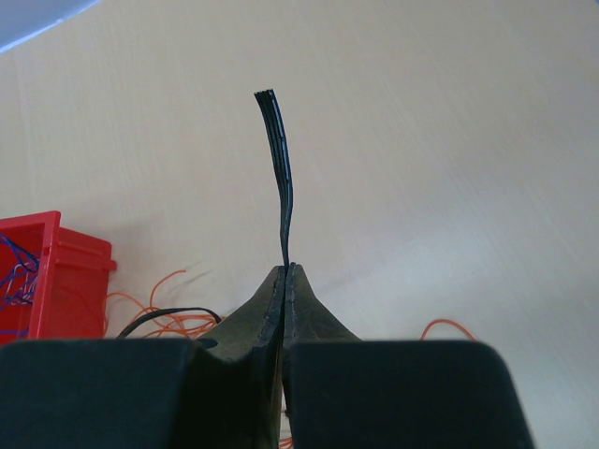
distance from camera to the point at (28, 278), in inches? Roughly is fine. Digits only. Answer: 14
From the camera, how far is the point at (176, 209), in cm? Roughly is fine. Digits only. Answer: 37
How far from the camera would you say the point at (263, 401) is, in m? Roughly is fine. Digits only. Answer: 0.06
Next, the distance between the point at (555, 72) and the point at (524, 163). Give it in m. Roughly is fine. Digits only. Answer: 0.09
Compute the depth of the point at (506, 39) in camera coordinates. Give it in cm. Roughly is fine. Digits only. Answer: 34
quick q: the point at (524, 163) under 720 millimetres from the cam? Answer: yep
